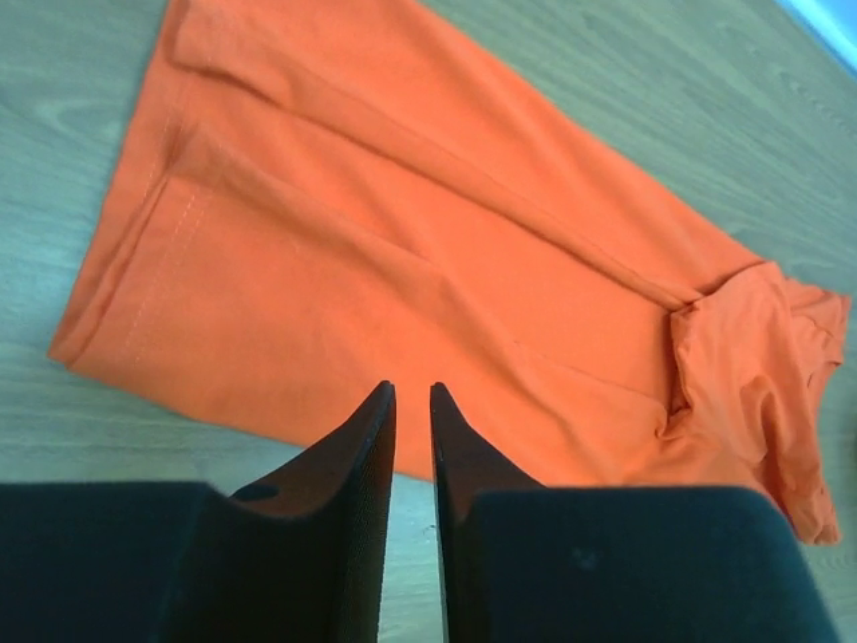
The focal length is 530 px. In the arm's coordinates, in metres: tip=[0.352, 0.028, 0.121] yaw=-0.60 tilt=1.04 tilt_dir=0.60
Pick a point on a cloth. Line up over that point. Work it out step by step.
Cloth: pixel (350, 206)
Where the gripper would land: (299, 373)
Gap right in the picture ≈ 0.024 m
Gap up in the picture ≈ 0.080 m
Picture right, in the arm's axes = (cos(yaw), sin(yaw)) = (cos(-0.60), sin(-0.60)) = (0.825, -0.565)
Picture up, in the arm's axes = (-sin(yaw), cos(yaw)) = (0.565, 0.825)
Move = gap right × picture right + gap up × picture up = 0.024 × (0.825, -0.565) + 0.080 × (0.565, 0.825) = (0.065, 0.052) m
New position = tip + move = (0.352, 0.028) + (0.065, 0.052) = (0.417, 0.080) m
Length of the move = √(0.065² + 0.052²) = 0.083 m
Lined up before moving (within 0.02 m)? 0.083 ≥ 0.02, so no
